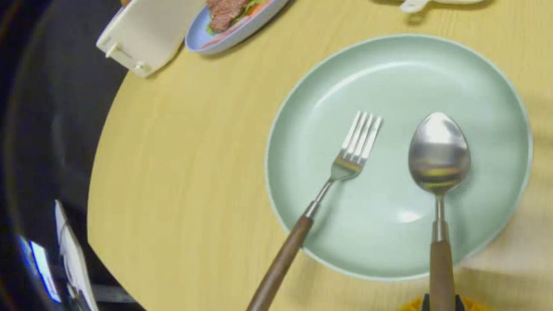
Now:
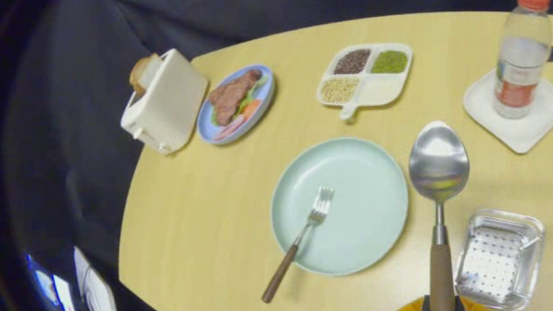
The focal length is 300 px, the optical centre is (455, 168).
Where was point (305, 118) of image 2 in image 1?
[341, 13]
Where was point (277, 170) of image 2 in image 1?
[286, 85]
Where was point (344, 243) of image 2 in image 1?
[388, 219]
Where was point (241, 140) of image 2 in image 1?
[241, 46]
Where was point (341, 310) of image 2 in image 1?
out of view
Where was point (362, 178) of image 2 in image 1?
[438, 102]
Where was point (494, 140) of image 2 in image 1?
out of view
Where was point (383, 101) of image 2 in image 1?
out of view
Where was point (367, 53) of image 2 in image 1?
out of view
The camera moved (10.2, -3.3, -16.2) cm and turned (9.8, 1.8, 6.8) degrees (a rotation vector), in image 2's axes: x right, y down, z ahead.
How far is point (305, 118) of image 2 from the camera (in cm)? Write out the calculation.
Match in image 1: (341, 13)
Lens distortion: too large to triangulate
Estimated depth ≈ 46.2 cm
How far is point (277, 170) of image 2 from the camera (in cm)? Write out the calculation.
Match in image 1: (286, 85)
Lens distortion: too large to triangulate
Estimated depth ≈ 41.3 cm
